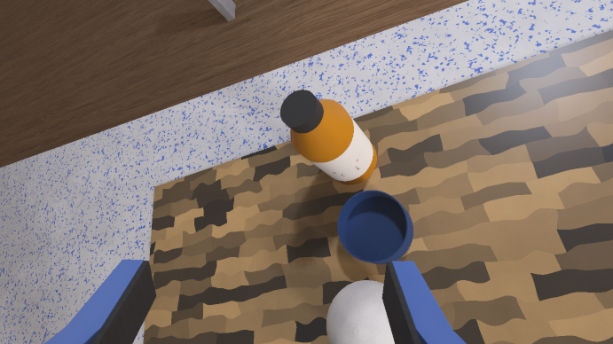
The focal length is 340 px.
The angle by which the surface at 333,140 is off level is 61°.
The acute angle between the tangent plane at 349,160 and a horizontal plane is 90°.
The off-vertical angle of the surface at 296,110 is 90°.
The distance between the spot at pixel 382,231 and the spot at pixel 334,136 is 10.7 cm.
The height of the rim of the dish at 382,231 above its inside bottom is 2.1 cm.
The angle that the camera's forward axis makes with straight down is 31°.
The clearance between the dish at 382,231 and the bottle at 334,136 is 1.8 cm.
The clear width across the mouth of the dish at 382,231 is 5.9 cm.
